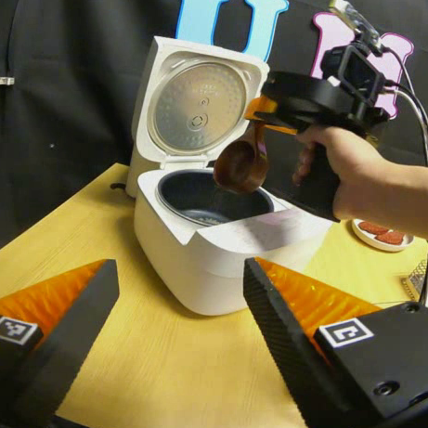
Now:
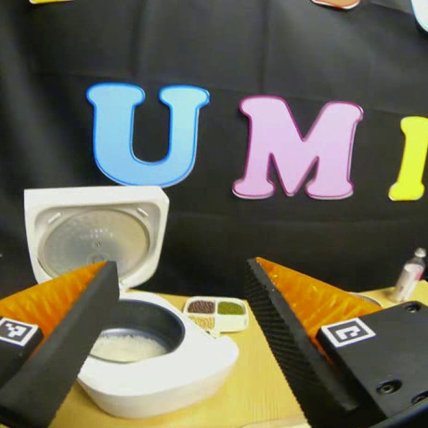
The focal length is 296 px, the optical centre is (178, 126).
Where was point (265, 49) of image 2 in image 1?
out of view
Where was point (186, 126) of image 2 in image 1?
[265, 26]
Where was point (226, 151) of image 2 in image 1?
[295, 55]
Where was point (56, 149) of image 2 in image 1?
[134, 36]
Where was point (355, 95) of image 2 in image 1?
[408, 33]
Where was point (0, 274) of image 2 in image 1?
[48, 167]
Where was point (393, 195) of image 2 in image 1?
[427, 131]
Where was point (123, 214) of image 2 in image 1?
[231, 74]
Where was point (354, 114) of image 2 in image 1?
[406, 48]
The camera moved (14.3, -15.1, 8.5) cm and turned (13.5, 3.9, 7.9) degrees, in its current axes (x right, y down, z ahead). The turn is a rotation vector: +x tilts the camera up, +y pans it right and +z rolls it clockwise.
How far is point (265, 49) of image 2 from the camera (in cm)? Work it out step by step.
Match in image 1: out of view, so can't triangulate
Depth ≈ 76.9 cm
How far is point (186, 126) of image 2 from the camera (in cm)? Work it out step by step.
Match in image 1: (265, 26)
Lens distortion: too large to triangulate
Depth ≈ 77.7 cm
